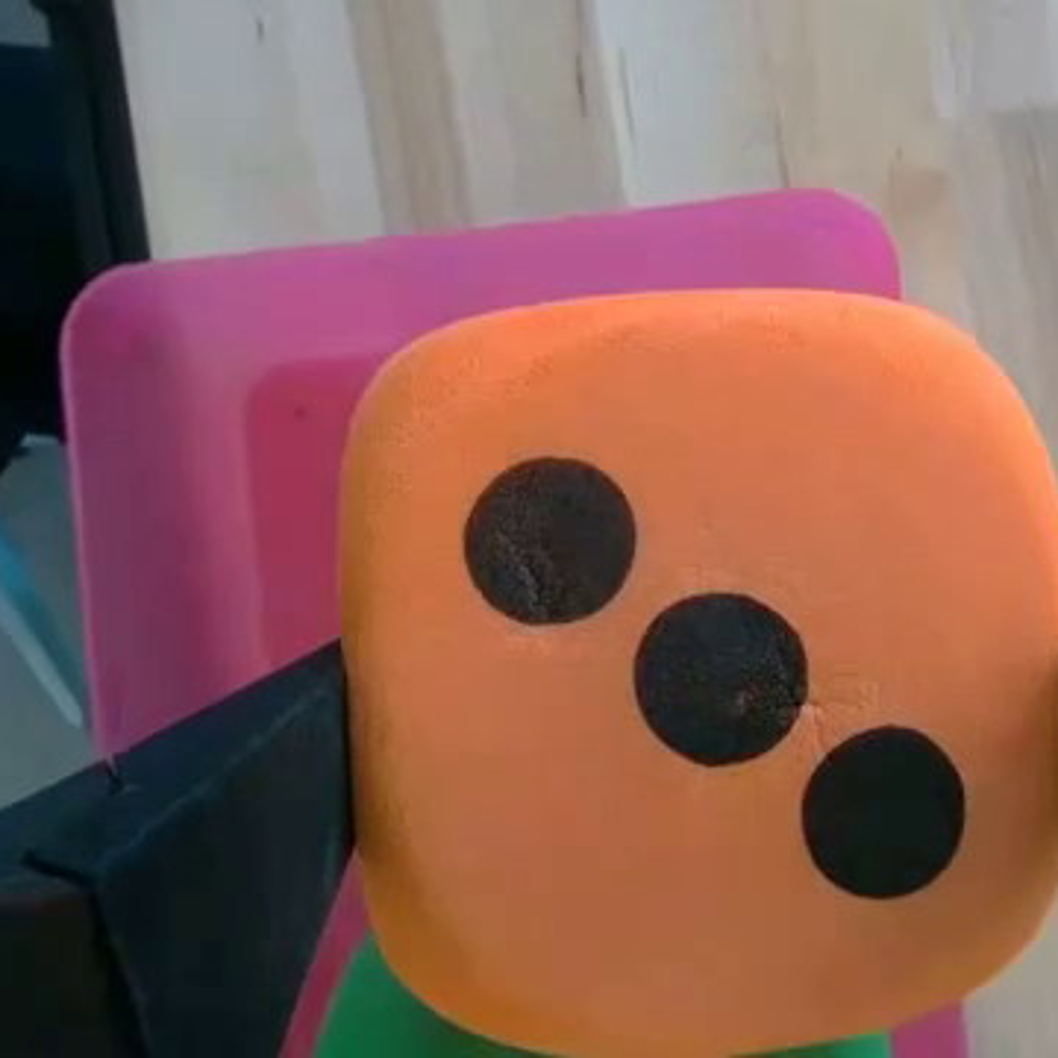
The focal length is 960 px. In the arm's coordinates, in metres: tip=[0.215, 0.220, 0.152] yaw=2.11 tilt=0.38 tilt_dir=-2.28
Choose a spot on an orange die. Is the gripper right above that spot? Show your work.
Orange die: pixel (712, 668)
Where the gripper would land: (735, 683)
Error right in the image ≈ -0.002 m
Error up in the image ≈ 0.005 m
Image right, in the arm's axes = (cos(yaw), sin(yaw)) = (cos(2.11), sin(2.11)) = (-0.513, 0.858)
Image up, in the arm's axes = (-sin(yaw), cos(yaw)) = (-0.858, -0.513)
Move = error right × image right + error up × image up = -0.002 × (-0.513, 0.858) + 0.005 × (-0.858, -0.513) = (-0.003, -0.004) m
Target = tip + move = (0.215, 0.220) + (-0.003, -0.004) = (0.212, 0.216) m
Length of the move = √((-0.003)² + (-0.004)²) = 0.005 m
Lined up (within 0.02 m)? 0.005 < 0.02, so yes
